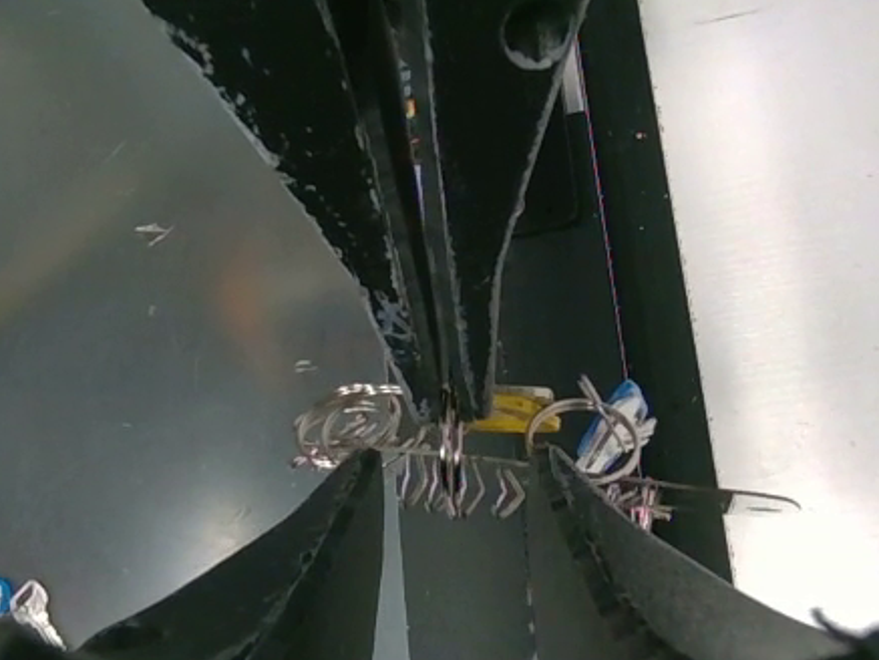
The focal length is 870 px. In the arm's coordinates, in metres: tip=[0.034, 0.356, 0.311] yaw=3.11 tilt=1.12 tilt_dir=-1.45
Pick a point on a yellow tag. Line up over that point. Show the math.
Yellow tag: pixel (517, 409)
Going straight down, the gripper lands at: (642, 522)
Error right in the picture: about 0.005 m (measured in the arm's xy plane; from this camera angle, the point appears left of the landing spot)
Error up in the picture: about 0.014 m
Picture right, in the arm's axes = (cos(yaw), sin(yaw)) = (cos(3.11), sin(3.11)) = (-1.000, 0.032)
Picture up, in the arm's axes = (-sin(yaw), cos(yaw)) = (-0.032, -1.000)
Move = error right * picture right + error up * picture up = 0.005 * (-1.000, 0.032) + 0.014 * (-0.032, -1.000) = (-0.005, -0.014) m
New position = tip + move = (0.034, 0.356) + (-0.005, -0.014) = (0.029, 0.342) m
Length of the move = sqrt((-0.005)^2 + (-0.014)^2) = 0.015 m
Lined up already (within 0.02 m)? 0.015 < 0.02, so yes
